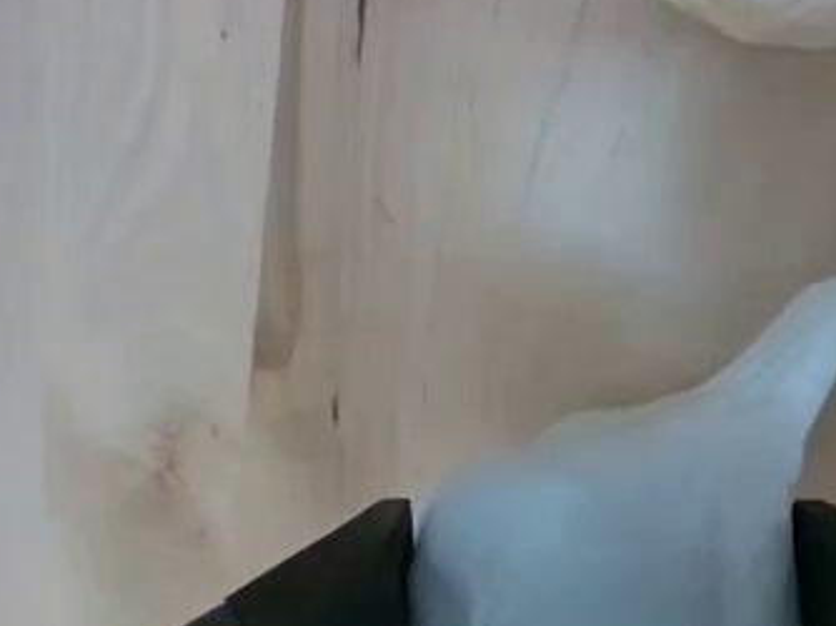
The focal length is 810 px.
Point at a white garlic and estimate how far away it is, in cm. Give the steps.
Location: (634, 579)
Edges: (435, 495), (792, 546)
Apparent size = √((792 − 435)² + (546 − 495)²) = 361 px
Physical size ≈ 4.6 cm
Depth = focal length × physical size ÷ apparent size = 810 × 4.6 ÷ 361 = 10.3 cm
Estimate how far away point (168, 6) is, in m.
0.128
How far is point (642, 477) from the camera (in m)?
0.102
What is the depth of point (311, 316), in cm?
13.7
